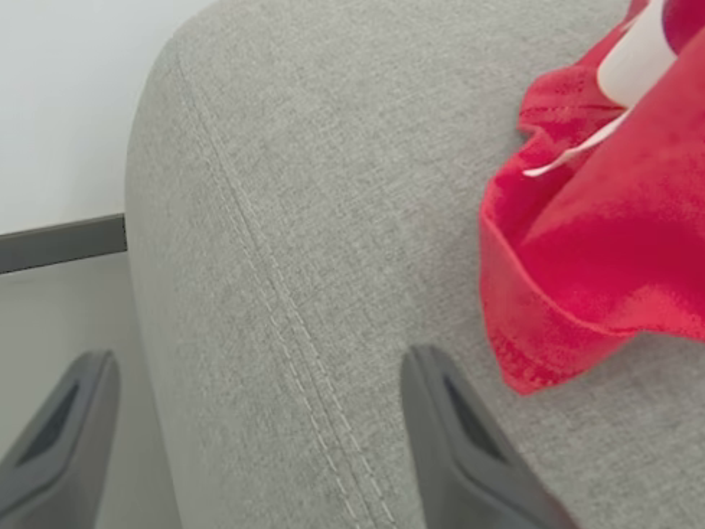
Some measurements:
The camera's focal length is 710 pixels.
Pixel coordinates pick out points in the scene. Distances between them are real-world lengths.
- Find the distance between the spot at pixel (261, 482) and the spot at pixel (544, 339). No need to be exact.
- 0.10 m
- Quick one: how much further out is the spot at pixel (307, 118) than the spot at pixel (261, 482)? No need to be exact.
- 0.07 m
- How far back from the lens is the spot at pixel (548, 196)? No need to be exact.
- 0.19 m
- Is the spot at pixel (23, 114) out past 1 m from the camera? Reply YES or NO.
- NO
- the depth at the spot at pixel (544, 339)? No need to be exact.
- 0.16 m
